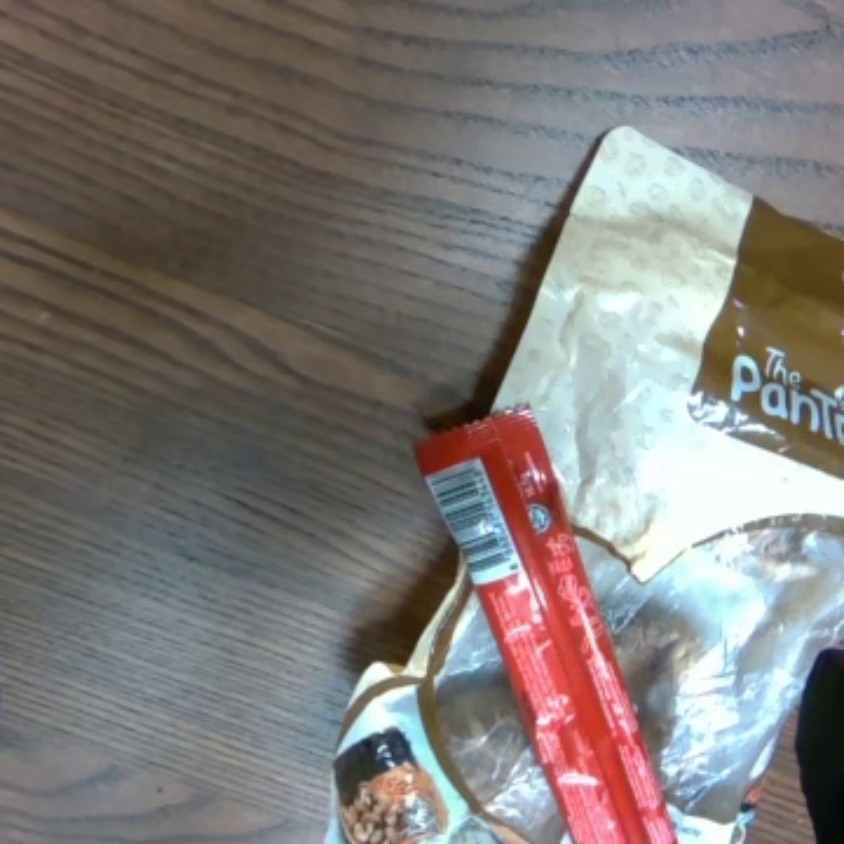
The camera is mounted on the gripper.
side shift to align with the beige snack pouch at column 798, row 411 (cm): right: 11
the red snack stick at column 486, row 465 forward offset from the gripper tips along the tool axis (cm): 10
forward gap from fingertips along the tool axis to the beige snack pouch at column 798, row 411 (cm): 10
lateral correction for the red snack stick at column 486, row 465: right
